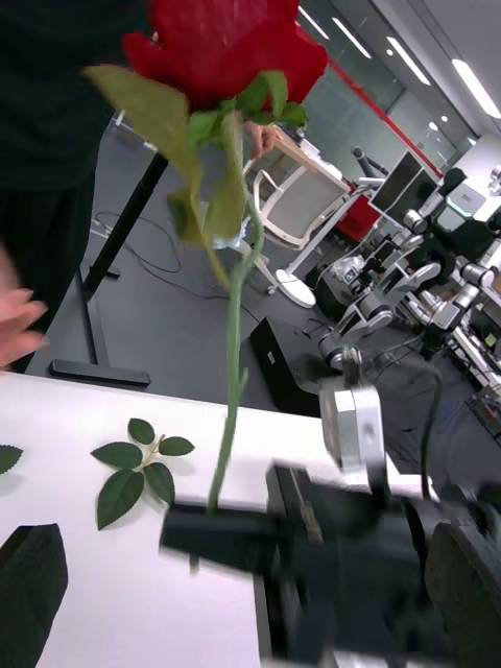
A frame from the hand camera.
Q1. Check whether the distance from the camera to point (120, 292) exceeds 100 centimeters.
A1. yes

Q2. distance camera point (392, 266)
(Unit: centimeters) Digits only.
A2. 226.8

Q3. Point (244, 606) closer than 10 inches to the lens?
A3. no

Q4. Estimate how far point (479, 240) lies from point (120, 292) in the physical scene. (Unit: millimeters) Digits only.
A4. 1767

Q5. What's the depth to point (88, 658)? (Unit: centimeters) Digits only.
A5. 33.6

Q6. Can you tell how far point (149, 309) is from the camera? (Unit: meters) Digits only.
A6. 2.178

